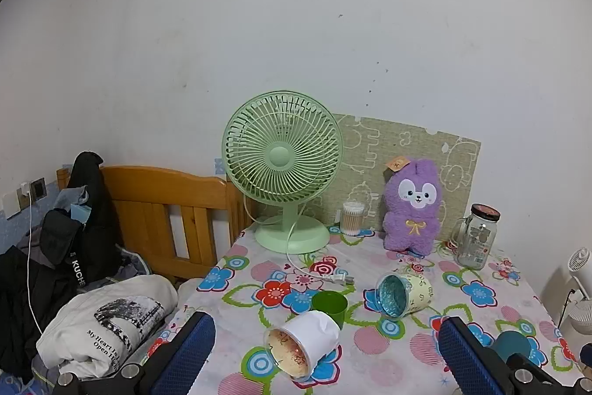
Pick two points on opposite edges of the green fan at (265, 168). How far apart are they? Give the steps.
Actual span ≈ 20.3 cm
Edges: (224, 162), (332, 179)
Span in the image = √((332 - 224)² + (179 - 162)²) = 109 px
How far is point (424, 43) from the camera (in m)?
0.48
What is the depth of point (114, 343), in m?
0.35
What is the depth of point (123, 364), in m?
0.36
